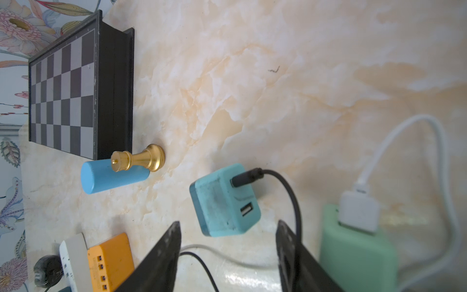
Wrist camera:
Wrist camera up/down from the gripper axis toward the orange power strip: down
left or right from the jaws to the green adapter: right
the orange power strip lateral displacement relative to the gripper (inches): left 5.8
the teal charger located at column 226, row 205 from gripper fingertips (inches): 0.6
the green adapter depth value (inches): 2.6
